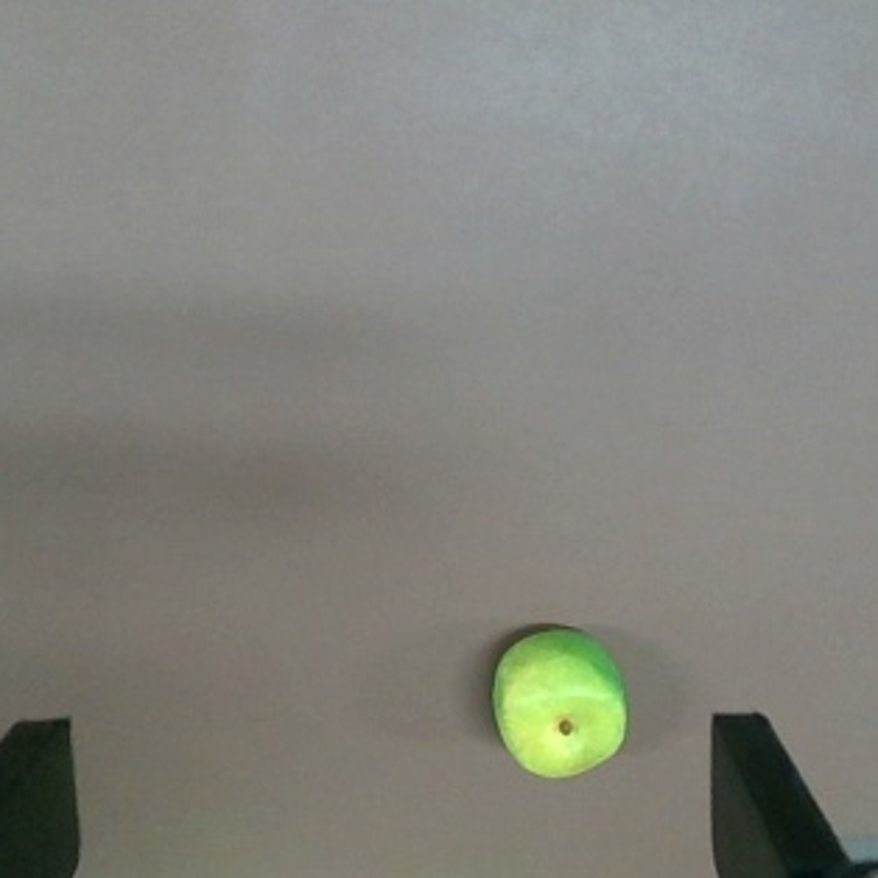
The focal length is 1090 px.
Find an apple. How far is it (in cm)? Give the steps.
Location: (560, 694)
Edges: (559, 627), (559, 775)
Apparent size = 775 - 627 = 148 px
True size ~ 8.3 cm
Depth = focal length * true size / apparent size = 1090 * 8.3 / 148 = 61.1 cm
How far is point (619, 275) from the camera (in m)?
0.639
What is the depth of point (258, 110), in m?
0.619
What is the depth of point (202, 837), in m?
0.697
